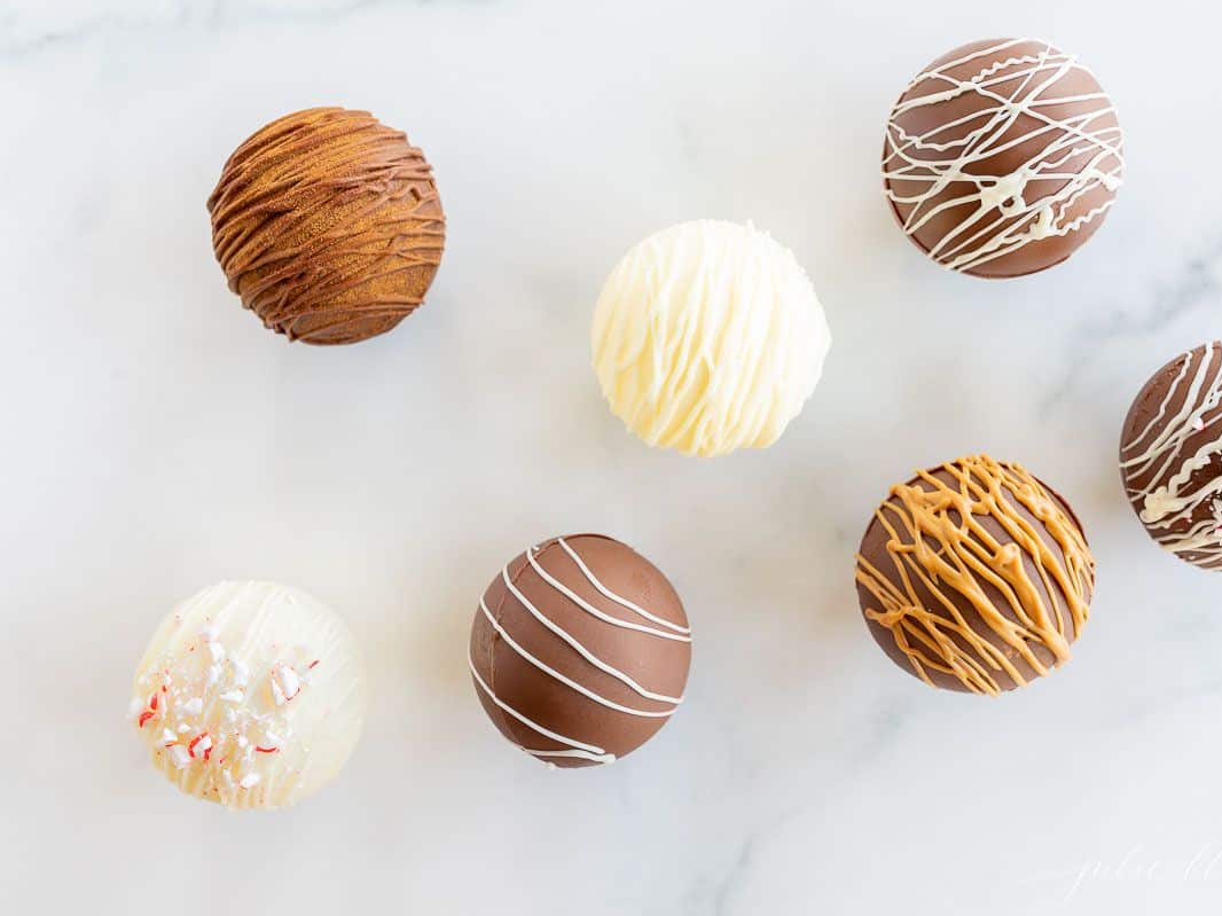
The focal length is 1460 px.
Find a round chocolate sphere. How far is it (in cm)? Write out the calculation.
Pixel: (250, 695)
Endpoints: (135, 725), (360, 667)
Span in pixels = sqrt((360 - 135)^2 + (725 - 667)^2) = 232 px
Physical span: about 6.0 cm
Depth = focal length * physical span / span in pixels = 1460 * 6.0 / 232 = 37.8 cm
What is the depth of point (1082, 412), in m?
0.416
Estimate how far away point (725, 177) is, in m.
0.417
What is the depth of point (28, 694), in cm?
41.7
